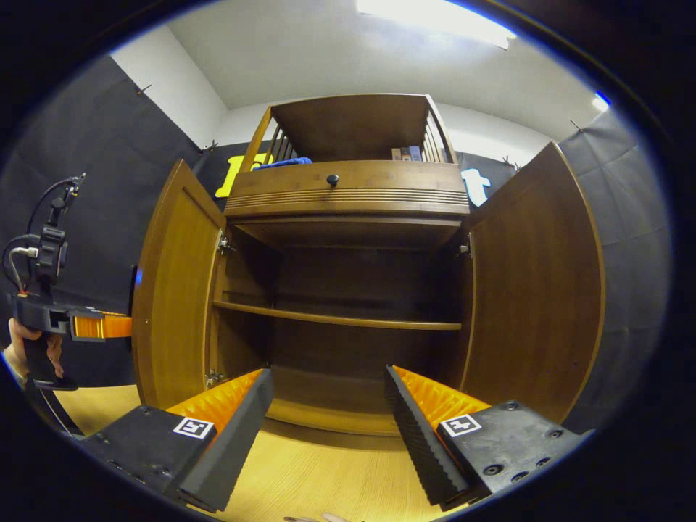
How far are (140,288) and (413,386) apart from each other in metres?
0.38

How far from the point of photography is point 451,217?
41.9 cm

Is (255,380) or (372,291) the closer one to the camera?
(255,380)

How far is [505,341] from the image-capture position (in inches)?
9.57

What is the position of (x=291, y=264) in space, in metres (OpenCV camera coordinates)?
(-0.200, 0.016, 0.808)

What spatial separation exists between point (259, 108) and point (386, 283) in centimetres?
247.4

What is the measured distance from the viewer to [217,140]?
1.72 metres

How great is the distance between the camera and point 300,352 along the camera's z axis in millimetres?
732

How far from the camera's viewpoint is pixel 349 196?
45.5 cm

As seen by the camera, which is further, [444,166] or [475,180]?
[475,180]

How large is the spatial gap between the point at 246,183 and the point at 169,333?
1.406 ft

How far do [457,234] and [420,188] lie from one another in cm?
13.2

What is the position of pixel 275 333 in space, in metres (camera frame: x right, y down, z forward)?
(-0.256, 0.292, 0.758)

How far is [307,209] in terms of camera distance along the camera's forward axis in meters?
0.46

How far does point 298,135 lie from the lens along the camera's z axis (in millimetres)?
881

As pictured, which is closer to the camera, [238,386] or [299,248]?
[238,386]

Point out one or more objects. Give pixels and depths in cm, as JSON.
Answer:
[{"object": "railed top shelf", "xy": [354, 130], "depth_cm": 83.3}, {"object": "brown wooden shoe cabinet", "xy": [346, 185], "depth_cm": 46.5}]

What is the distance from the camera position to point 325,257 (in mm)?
799
